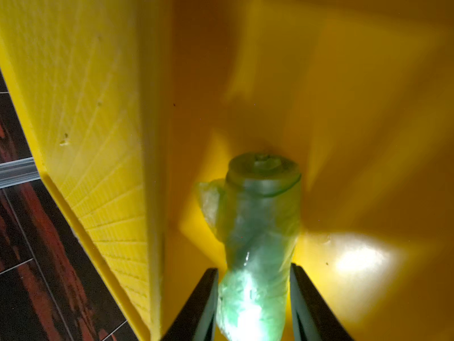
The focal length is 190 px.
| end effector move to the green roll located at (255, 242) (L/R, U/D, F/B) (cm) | 0.2 right, 2.3 up, 0.1 back |
